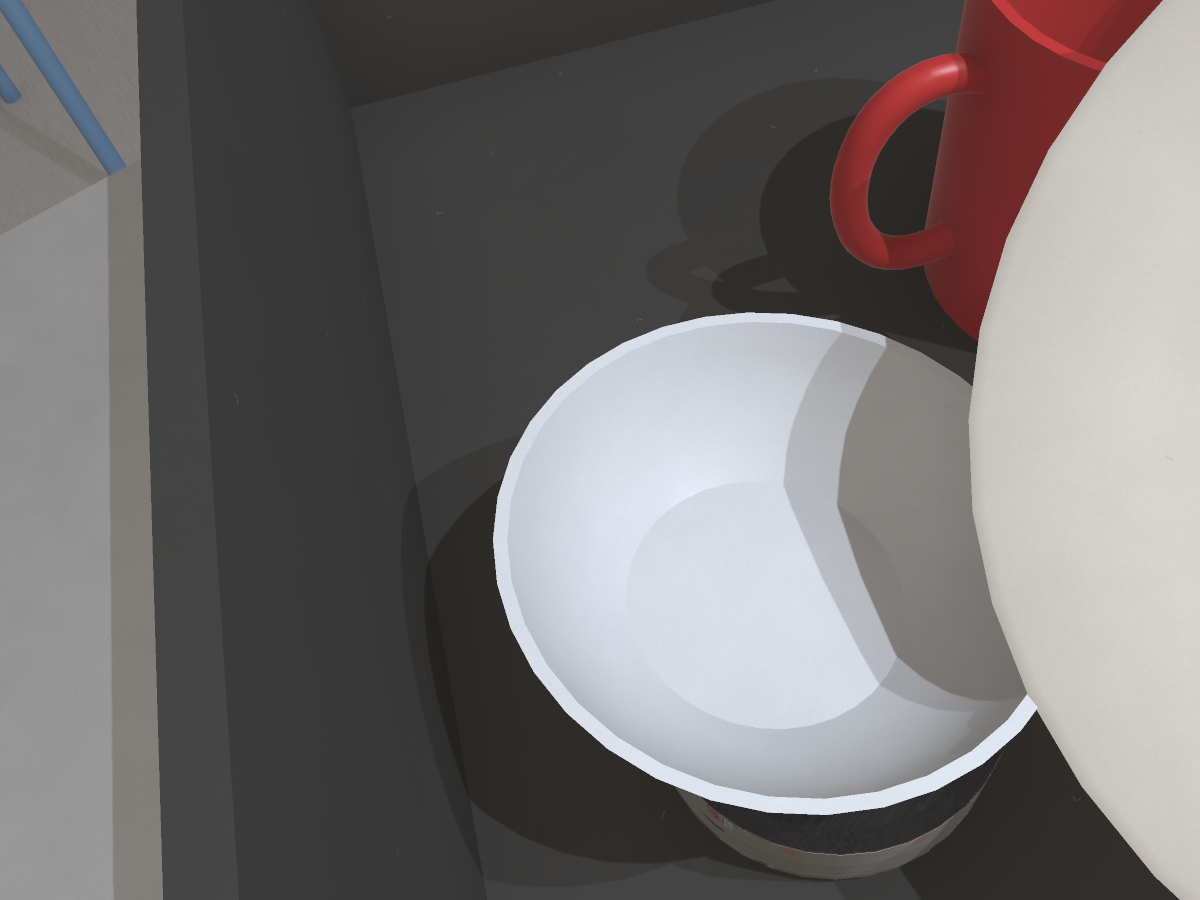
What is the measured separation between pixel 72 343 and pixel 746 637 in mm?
263

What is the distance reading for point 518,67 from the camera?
44.3cm

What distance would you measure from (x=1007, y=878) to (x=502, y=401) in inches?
7.56

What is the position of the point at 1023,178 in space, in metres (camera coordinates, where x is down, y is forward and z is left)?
(-0.068, 0.296, -0.106)

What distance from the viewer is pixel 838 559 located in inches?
11.06

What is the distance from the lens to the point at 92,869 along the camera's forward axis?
0.31m

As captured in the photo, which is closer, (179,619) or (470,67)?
(179,619)

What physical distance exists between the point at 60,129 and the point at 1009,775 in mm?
1934

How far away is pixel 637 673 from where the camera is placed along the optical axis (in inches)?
10.28

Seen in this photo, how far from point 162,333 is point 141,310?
0.25 metres

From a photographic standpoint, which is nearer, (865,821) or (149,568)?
(865,821)

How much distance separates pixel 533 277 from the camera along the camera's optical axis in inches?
15.32

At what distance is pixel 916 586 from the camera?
10.81 inches

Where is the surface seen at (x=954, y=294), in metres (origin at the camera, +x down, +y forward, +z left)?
(-0.046, 0.352, -0.106)

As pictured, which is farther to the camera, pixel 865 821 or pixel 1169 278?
pixel 865 821

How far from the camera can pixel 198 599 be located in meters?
0.15

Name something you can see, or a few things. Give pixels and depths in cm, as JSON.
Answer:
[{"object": "bowl", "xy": [761, 565], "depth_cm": 28.0}]

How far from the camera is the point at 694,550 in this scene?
0.926ft
